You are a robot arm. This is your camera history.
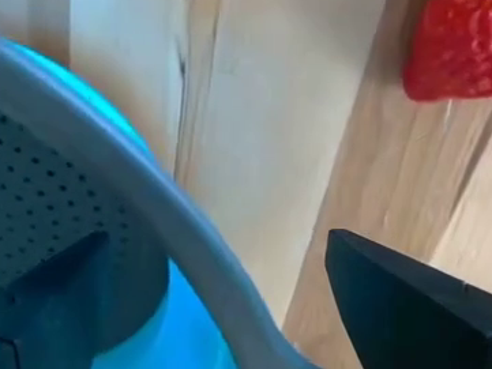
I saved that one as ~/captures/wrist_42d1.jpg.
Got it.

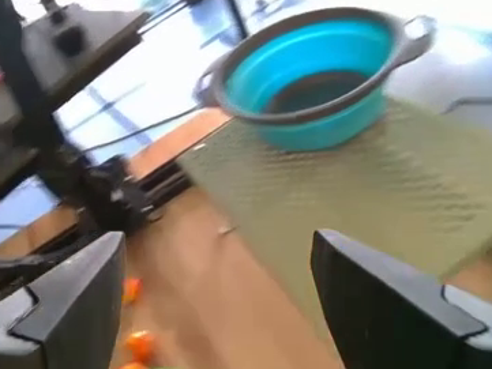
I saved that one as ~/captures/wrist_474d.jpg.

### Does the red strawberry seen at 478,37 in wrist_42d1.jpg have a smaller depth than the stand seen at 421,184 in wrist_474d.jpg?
Yes

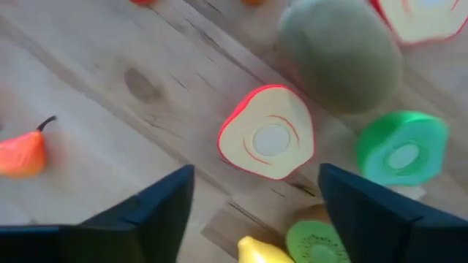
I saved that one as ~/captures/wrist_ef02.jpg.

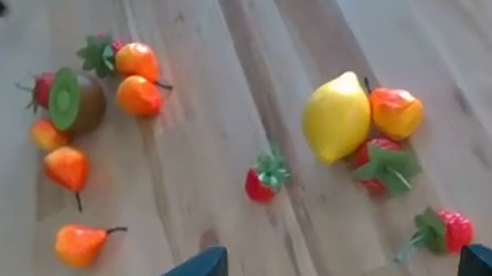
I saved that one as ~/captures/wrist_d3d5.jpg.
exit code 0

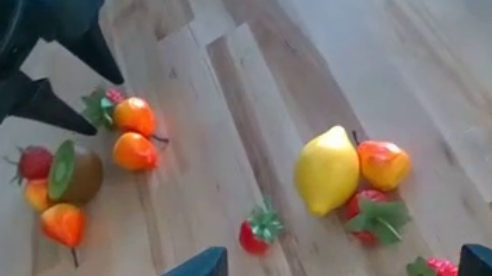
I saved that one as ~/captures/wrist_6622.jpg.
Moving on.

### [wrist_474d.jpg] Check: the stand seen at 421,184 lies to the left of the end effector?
No

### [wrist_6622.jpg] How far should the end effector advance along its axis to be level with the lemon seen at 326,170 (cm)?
About 17.4cm

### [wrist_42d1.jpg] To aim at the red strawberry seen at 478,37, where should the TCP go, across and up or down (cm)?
5.5cm to the right and 4.9cm up

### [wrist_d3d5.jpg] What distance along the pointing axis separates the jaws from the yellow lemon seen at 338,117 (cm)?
About 17.5cm

